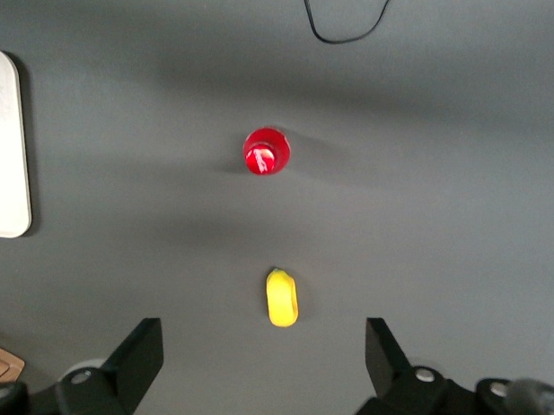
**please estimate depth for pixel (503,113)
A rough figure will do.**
approx. 18 in

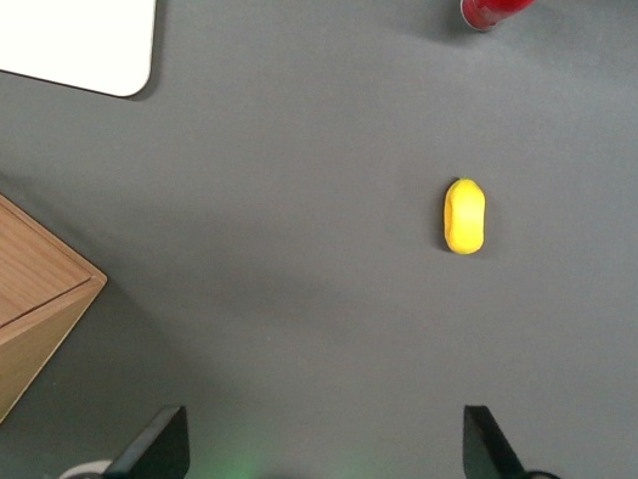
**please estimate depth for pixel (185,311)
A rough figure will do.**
approx. 24 in

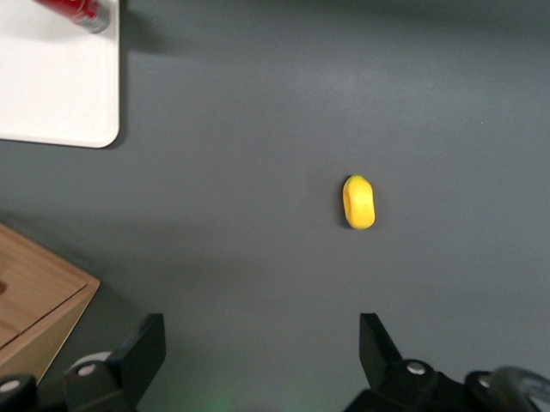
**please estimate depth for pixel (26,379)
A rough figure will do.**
approx. 4 in

